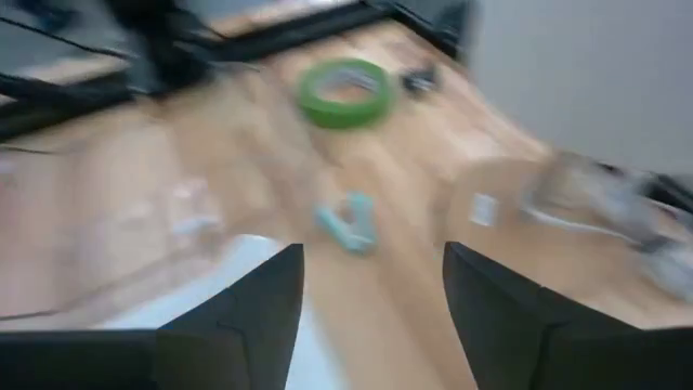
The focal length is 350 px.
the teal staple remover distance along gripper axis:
20 centimetres
